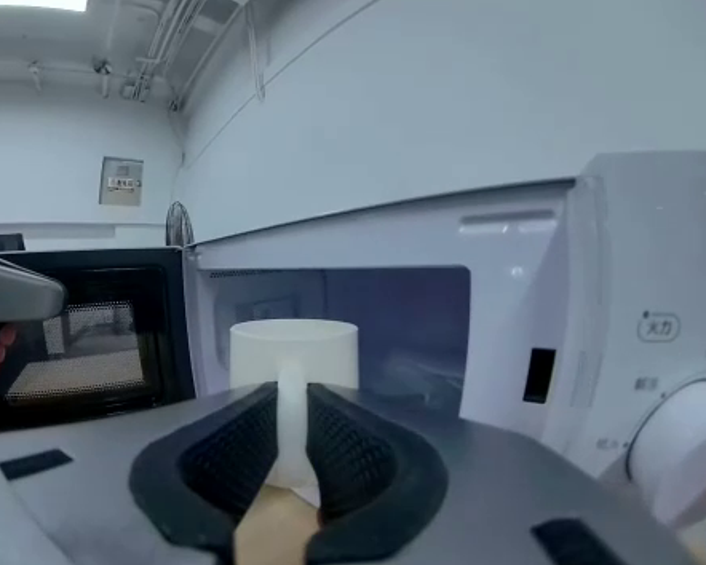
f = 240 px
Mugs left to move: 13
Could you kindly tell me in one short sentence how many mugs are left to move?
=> There are 13 mugs left to move.
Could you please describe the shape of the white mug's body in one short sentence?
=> The mug's body is cylindrical.
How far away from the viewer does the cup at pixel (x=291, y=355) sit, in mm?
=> 116 mm
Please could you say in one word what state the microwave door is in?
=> Open
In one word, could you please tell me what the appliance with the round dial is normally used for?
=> Heating
